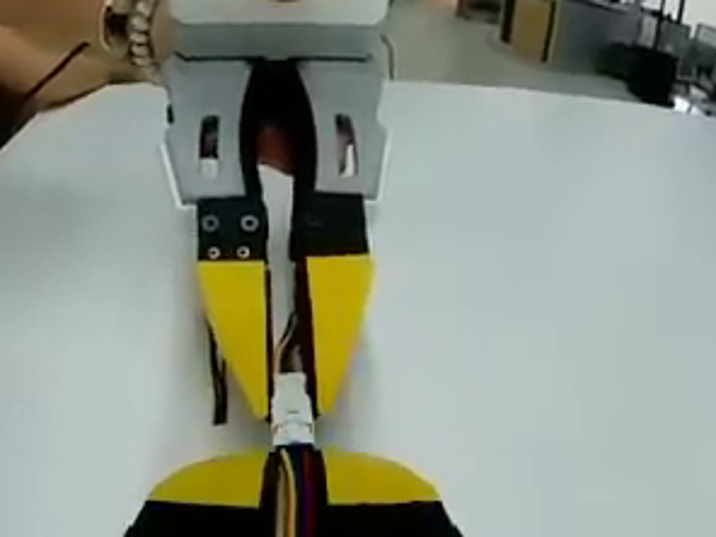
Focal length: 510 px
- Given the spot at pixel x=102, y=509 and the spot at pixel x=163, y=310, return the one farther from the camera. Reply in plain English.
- Looks like the spot at pixel x=163, y=310.
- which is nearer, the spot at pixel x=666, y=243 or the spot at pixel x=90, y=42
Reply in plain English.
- Should be the spot at pixel x=90, y=42.
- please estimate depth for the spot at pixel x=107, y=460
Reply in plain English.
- Close to 0.172 m.
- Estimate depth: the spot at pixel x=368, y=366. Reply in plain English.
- It's 0.233 m away.
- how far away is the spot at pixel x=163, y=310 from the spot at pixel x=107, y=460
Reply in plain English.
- That's roughly 0.093 m.
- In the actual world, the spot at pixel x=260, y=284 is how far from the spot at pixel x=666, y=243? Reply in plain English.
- About 0.350 m, straight-line.
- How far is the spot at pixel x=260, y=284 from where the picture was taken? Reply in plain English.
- Approximately 0.150 m.
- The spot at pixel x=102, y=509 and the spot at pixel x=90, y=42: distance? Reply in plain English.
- It's about 0.227 m.
